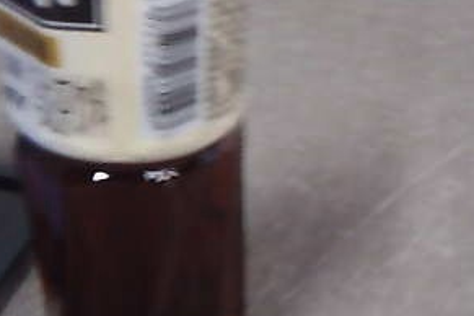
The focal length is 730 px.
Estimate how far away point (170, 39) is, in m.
0.168
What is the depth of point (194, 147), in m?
0.190
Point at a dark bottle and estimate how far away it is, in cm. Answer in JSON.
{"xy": [127, 121], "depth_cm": 17.6}
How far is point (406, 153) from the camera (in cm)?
38.5
